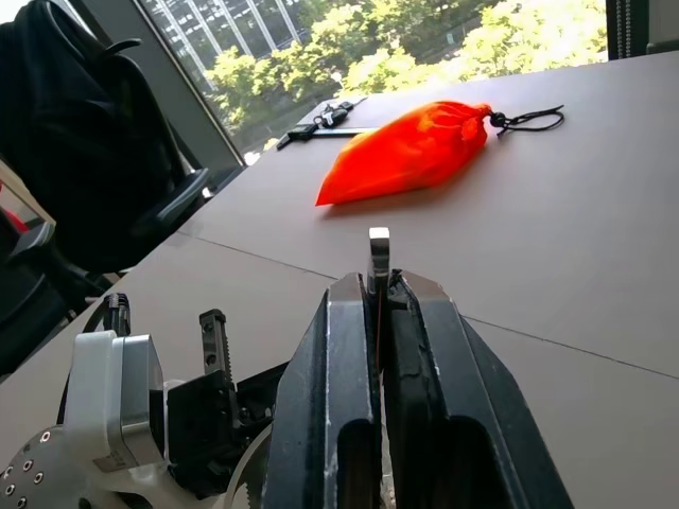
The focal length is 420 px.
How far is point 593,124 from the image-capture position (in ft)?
1.343

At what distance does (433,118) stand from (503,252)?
19.1cm

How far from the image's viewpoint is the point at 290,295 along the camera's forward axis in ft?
1.358

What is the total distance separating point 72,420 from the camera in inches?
5.27

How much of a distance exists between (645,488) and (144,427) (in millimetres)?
213

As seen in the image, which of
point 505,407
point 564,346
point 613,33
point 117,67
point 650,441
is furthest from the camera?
point 117,67

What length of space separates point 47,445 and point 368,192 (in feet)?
1.201

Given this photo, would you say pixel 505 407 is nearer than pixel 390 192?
Yes

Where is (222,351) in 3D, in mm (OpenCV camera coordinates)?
(-52, 41, 199)

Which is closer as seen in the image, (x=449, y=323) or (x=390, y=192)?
(x=449, y=323)

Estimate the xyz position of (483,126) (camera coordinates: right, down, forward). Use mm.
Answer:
(163, -149, 467)

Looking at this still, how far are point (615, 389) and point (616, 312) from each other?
54 millimetres

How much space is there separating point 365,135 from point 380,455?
1.564ft

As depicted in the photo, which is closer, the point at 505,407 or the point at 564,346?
the point at 505,407

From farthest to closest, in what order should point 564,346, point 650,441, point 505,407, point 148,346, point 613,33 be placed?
point 613,33
point 564,346
point 650,441
point 148,346
point 505,407

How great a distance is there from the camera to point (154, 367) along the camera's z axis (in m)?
0.155

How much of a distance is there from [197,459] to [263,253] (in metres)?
0.339

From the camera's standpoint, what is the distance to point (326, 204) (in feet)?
1.653

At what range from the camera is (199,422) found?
0.171 m

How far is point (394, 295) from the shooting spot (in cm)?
8.3

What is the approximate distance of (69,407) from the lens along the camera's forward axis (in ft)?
0.446

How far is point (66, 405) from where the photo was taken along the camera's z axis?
5.38 inches

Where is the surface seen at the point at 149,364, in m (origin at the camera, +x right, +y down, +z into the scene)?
(-0.065, 0.035, 0.149)
